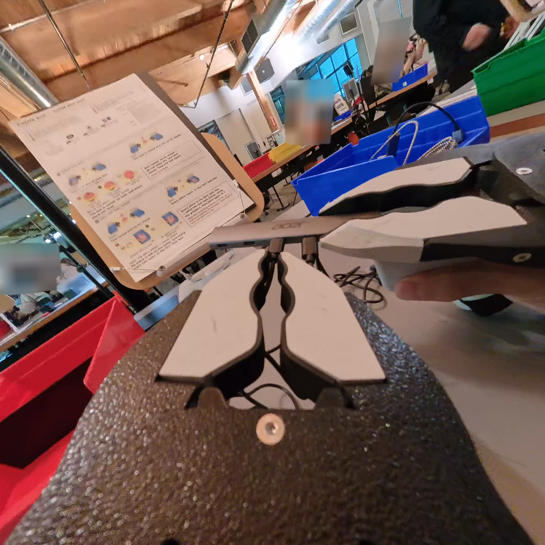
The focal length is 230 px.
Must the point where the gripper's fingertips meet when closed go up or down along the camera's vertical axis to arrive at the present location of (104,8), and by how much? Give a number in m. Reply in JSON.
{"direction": "up", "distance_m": 3.481}

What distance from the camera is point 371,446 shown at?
0.153 feet

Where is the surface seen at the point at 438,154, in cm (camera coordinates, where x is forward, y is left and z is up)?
(15.4, -11.2, 8.0)

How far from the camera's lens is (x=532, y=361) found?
148 mm

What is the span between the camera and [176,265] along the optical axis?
440 mm

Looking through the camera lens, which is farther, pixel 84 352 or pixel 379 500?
pixel 84 352

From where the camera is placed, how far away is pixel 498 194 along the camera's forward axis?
129mm

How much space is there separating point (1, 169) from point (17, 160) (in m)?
6.483

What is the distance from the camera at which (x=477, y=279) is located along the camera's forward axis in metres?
0.127

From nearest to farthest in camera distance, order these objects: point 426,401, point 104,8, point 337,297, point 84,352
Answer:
point 426,401, point 337,297, point 84,352, point 104,8

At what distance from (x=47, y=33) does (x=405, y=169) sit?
495.2 centimetres

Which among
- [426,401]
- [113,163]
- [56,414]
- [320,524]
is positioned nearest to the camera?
[320,524]

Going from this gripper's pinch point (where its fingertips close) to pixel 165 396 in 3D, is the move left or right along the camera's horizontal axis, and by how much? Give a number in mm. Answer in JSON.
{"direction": "left", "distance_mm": 27}

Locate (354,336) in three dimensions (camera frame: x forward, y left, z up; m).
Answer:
(0.075, -0.027, -0.021)

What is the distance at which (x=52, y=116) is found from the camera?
1.586 feet

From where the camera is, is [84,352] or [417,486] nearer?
[417,486]

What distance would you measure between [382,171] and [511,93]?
0.416m

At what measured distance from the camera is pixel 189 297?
0.090 meters

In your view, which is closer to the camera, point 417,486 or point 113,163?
point 417,486

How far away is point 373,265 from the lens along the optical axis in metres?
0.308

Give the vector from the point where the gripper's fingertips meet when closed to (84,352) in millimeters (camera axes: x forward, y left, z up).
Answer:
(277, 346, -157)

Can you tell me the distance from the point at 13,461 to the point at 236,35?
22.956ft

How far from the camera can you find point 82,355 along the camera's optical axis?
0.419 meters

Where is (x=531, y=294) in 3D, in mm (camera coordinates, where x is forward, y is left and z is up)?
(125, -141, -12)

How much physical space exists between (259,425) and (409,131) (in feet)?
1.984

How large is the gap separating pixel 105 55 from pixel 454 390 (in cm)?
616.0

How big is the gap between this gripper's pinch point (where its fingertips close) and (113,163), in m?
0.508
